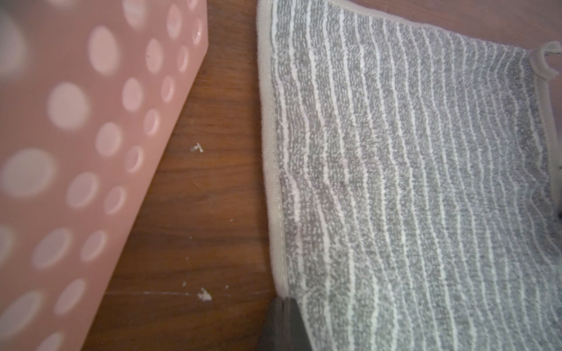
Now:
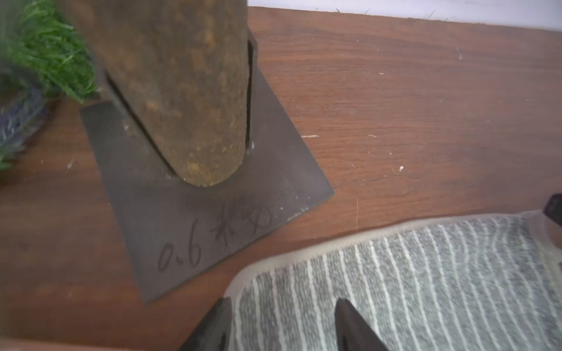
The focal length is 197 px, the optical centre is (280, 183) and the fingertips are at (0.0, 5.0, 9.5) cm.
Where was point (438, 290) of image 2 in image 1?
[447, 79]
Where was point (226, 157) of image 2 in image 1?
out of view
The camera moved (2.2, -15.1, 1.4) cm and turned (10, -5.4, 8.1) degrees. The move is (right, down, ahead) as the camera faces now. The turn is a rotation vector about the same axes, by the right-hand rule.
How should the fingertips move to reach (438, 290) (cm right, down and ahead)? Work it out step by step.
In image 1: (447, 79)
Lens distortion: small
Without the rotation = (447, 79) rotated by (-10, 5.4, -8.1) degrees = (451, 90)
Shift in y = 90 - 290 = -200 px
Pixels from centre = 90 - 183 = -93 px
Depth = (focal length * move down - pixels from centre * move ahead) / shift = (197 * (-15.1) - (-93) * 1.4) / (-200) = (-2974.7 - (-130.2)) / (-200) = -2844.5 / (-200) = 14.2 cm
Right of the camera ≈ 11.4 cm
Down from the camera ≈ 7.2 cm
Offset = (right, down, depth) - fingertips = (11.4, 7.2, 14.2) - (0.0, 5.0, 9.5) = (11.4, 2.2, 4.7) cm
Between the fingers? no
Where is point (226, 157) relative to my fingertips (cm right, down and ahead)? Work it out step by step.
In image 1: out of view, so can't triangulate
Depth by eye ≈ 12.1 cm
Right of the camera = (x - centre x) * depth / focal length = (226 - 280) * 12.1 / 197 = -3.3 cm
Down from the camera = (y - centre y) * depth / focal length = (157 - 183) * 12.1 / 197 = -1.6 cm
Offset = (right, down, depth) - fingertips = (-3.3, -1.6, 12.1) - (0.0, 5.0, 9.5) = (-3.3, -6.6, 2.6) cm
Between the fingers? no
